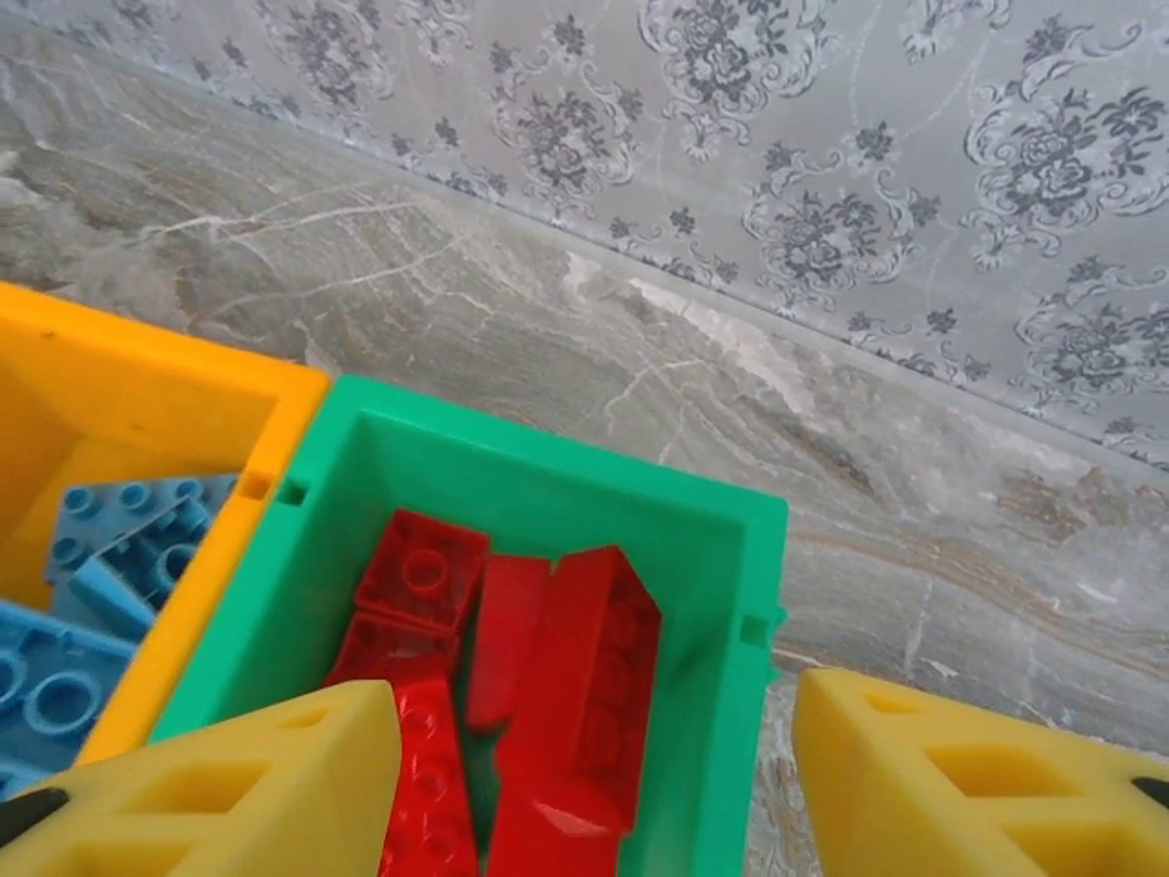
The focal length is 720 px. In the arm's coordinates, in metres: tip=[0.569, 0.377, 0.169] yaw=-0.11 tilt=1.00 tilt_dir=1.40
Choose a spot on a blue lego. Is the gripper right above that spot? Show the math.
Blue lego: pixel (63, 667)
Spot straight below the gripper: (565, 781)
Gap right in the image ≈ -0.132 m
Gap up in the image ≈ 0.030 m
Image right, in the arm's axes = (cos(yaw), sin(yaw)) = (cos(-0.11), sin(-0.11)) = (0.994, -0.110)
Image up, in the arm's axes = (-sin(yaw), cos(yaw)) = (0.110, 0.994)
Move = gap right · image right + gap up · image up = -0.132 · (0.994, -0.110) + 0.030 · (0.110, 0.994) = (-0.128, 0.044) m
Goal = tip + move = (0.569, 0.377) + (-0.128, 0.044) = (0.441, 0.421) m
Distance to move = √((-0.128)² + 0.044²) = 0.135 m
Lined up (within 0.02 m)? 0.135 ≥ 0.02, so no
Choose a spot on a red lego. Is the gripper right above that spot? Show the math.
Red lego: pixel (508, 603)
Spot straight below the gripper: (565, 781)
Gap right in the image ≈ -0.015 m
Gap up in the image ≈ 0.049 m
Image right, in the arm's axes = (cos(yaw), sin(yaw)) = (cos(-0.11), sin(-0.11)) = (0.994, -0.110)
Image up, in the arm's axes = (-sin(yaw), cos(yaw)) = (0.110, 0.994)
Move = gap right · image right + gap up · image up = -0.015 · (0.994, -0.110) + 0.049 · (0.110, 0.994) = (-0.010, 0.050) m
Goal = tip + move = (0.569, 0.377) + (-0.010, 0.050) = (0.559, 0.427) m
Distance to move = √((-0.010)² + 0.050²) = 0.051 m
Lined up (within 0.02 m)? 0.051 ≥ 0.02, so no
